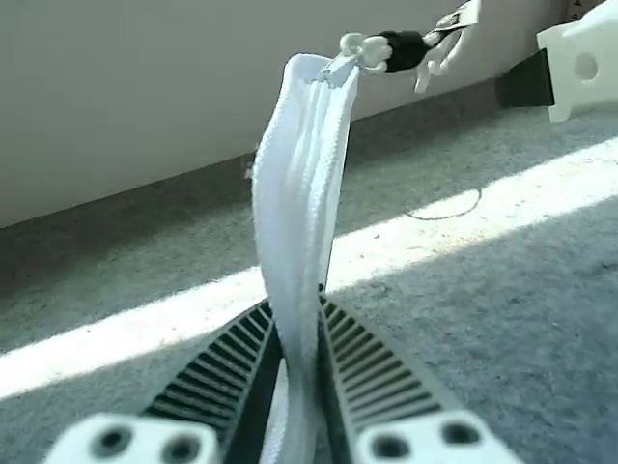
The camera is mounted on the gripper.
Subtracting the depth of point (182, 333) from that of point (42, 139) gives 5.2 inches.
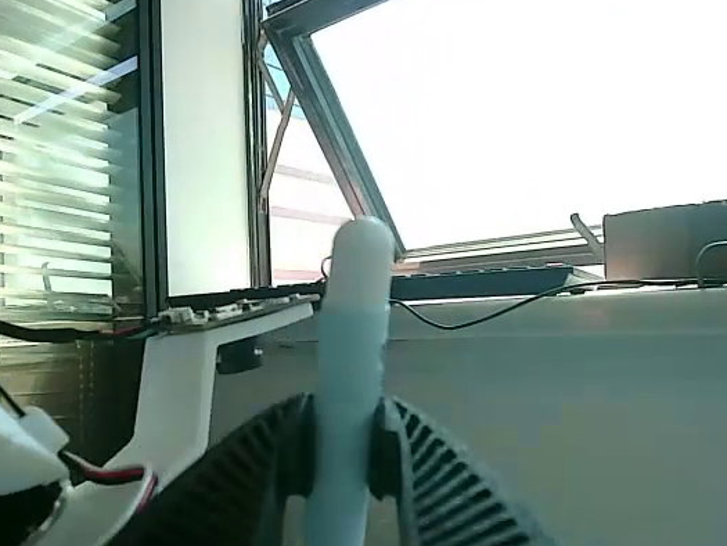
Subtracting the depth of the pen seen at (346, 362) from that of point (399, 336) gives 15.8 inches.
